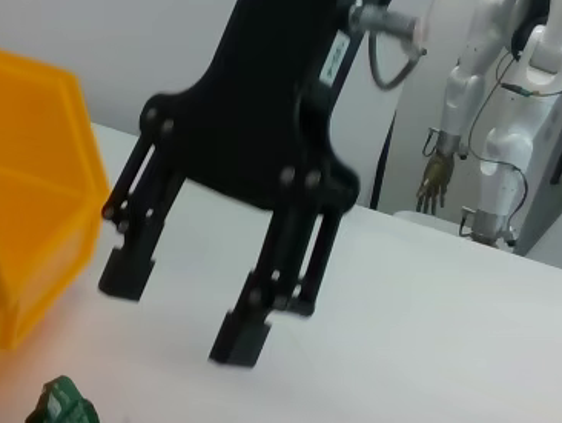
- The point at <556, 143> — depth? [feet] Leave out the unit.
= 6.7
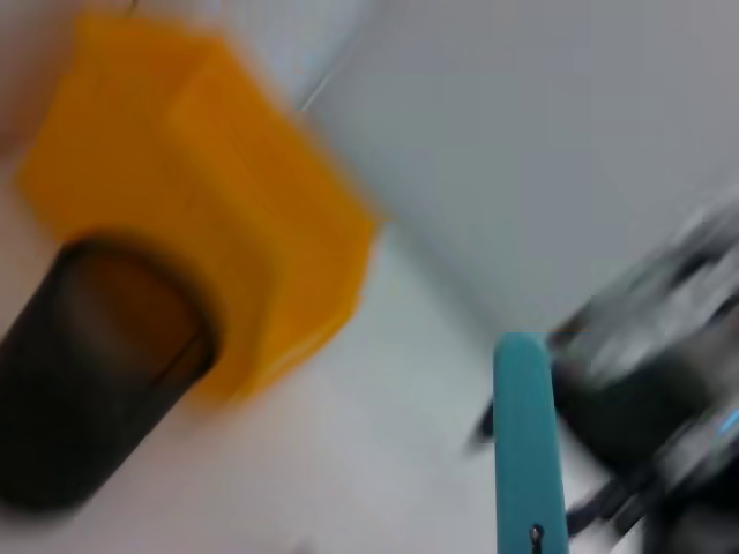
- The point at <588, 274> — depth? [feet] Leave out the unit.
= 2.7
